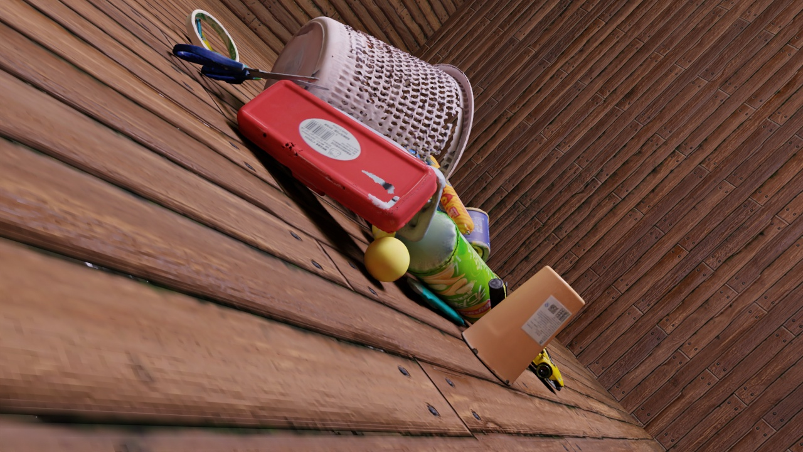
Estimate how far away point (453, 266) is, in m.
0.629
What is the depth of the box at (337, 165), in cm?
56.4
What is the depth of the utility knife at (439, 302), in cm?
63.8
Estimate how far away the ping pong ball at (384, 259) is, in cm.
50.9
